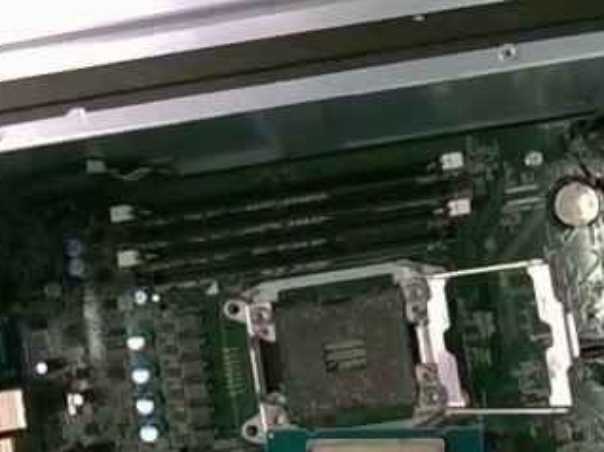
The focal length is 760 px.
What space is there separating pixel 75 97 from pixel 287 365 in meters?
0.177

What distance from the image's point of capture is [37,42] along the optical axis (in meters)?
0.380

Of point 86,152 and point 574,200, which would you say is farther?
point 574,200

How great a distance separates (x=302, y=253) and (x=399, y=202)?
0.163ft

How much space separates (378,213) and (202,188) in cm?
8.1

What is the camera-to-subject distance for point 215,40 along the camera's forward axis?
14.74 inches

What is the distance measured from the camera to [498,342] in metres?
0.337

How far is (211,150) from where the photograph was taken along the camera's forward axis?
0.315 meters

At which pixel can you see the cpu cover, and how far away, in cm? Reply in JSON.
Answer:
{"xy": [508, 329], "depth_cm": 33.7}

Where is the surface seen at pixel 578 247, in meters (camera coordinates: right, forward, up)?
(0.126, 0.338, -0.010)

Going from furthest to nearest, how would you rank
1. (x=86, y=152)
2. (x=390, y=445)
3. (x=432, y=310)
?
(x=432, y=310)
(x=86, y=152)
(x=390, y=445)

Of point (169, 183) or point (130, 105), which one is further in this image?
point (169, 183)

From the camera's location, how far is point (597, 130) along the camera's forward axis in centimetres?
33.9

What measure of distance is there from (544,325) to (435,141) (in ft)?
0.317

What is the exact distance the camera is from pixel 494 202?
341mm

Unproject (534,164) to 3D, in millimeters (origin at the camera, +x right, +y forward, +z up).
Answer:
(106, 340, 28)

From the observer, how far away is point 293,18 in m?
0.372

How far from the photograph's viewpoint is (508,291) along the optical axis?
1.111ft

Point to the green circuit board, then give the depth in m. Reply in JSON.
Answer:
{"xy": [73, 285], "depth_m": 0.350}
